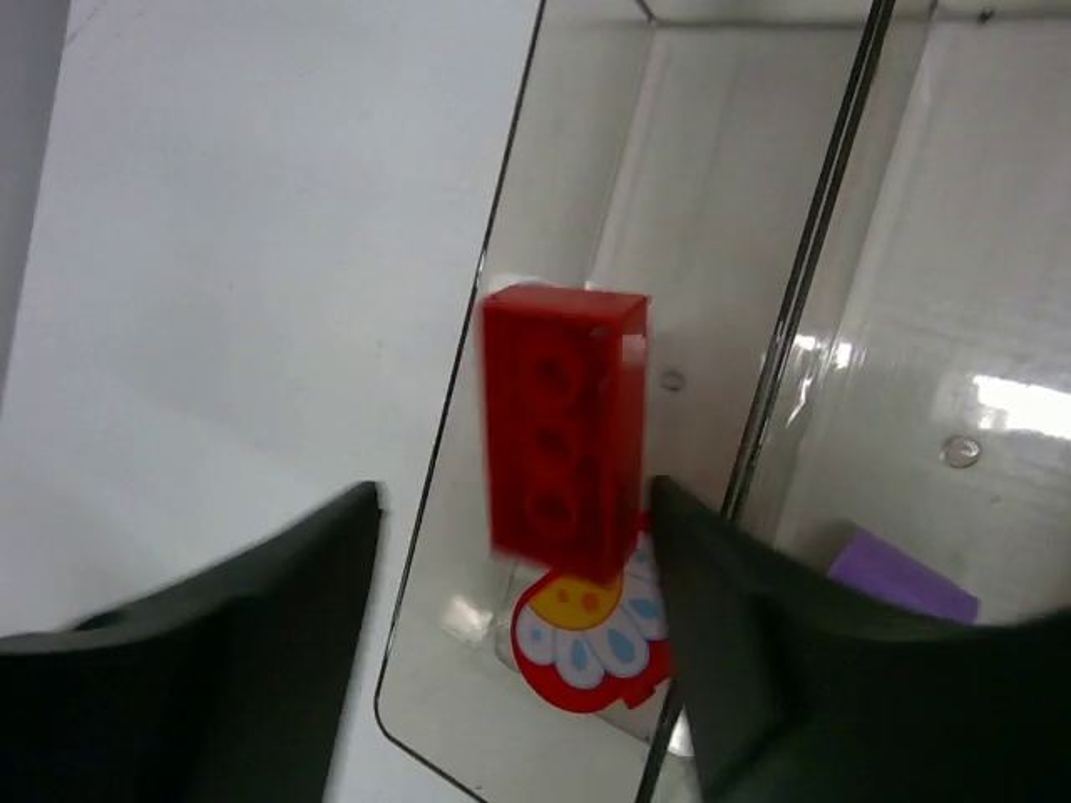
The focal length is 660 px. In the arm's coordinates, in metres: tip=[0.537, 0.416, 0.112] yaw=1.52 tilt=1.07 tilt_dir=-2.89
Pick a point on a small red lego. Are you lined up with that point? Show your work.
Small red lego: pixel (563, 347)
Where the gripper would land if lowered straight down: (515, 491)
Error right in the picture ≈ 0.020 m
Error up in the picture ≈ 0.029 m
Picture right, in the arm's axes = (cos(yaw), sin(yaw)) = (cos(1.52), sin(1.52)) = (0.051, 0.999)
Picture up, in the arm's axes = (-sin(yaw), cos(yaw)) = (-0.999, 0.051)
Move = error right · picture right + error up · picture up = 0.020 · (0.051, 0.999) + 0.029 · (-0.999, 0.051) = (-0.028, 0.021) m
New position = tip + move = (0.537, 0.416) + (-0.028, 0.021) = (0.509, 0.437) m
Distance to move = √((-0.028)² + 0.021²) = 0.035 m
Lined up (within 0.02 m)? 0.035 ≥ 0.02, so no
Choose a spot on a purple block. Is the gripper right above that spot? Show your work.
Purple block: pixel (872, 564)
Where the gripper would land if lowered straight down: (515, 491)
Error right in the picture ≈ 0.069 m
Error up in the picture ≈ -0.019 m
Picture right, in the arm's axes = (cos(yaw), sin(yaw)) = (cos(1.52), sin(1.52)) = (0.051, 0.999)
Picture up, in the arm's axes = (-sin(yaw), cos(yaw)) = (-0.999, 0.051)
Move = error right · picture right + error up · picture up = 0.069 · (0.051, 0.999) + (-0.019) · (-0.999, 0.051) = (0.022, 0.068) m
New position = tip + move = (0.537, 0.416) + (0.022, 0.068) = (0.559, 0.484) m
Distance to move = √(0.022² + 0.068²) = 0.071 m
Lined up (within 0.02 m)? 0.071 ≥ 0.02, so no
